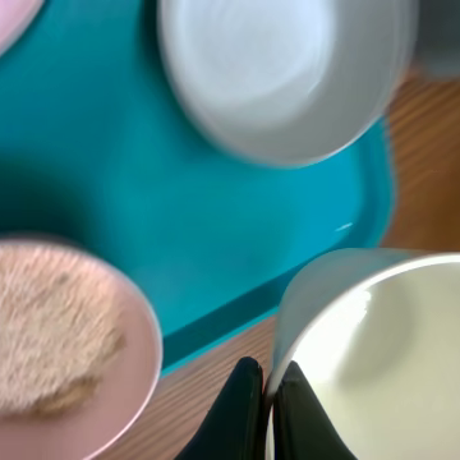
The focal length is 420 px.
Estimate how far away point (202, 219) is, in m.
0.24
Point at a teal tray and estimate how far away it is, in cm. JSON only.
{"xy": [58, 151], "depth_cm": 19.4}
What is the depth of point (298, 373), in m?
0.09
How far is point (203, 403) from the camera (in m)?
0.28
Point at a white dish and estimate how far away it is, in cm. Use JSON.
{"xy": [285, 65], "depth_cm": 22.3}
